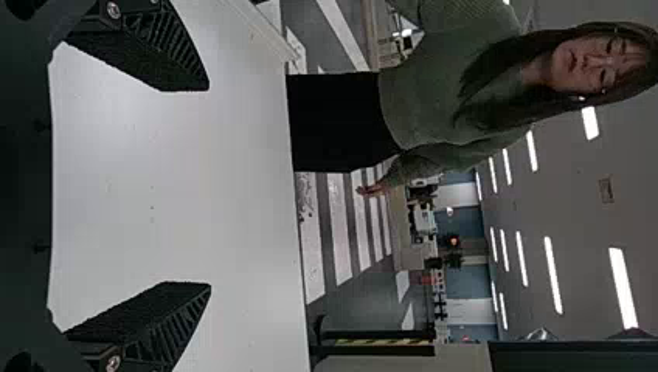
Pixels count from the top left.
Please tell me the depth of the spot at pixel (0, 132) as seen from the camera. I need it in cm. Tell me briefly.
9.5 cm or so.
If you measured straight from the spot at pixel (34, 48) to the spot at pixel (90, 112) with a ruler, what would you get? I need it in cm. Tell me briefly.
Looks like 26.5 cm.
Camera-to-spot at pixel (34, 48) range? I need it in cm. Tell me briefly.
About 10.0 cm.
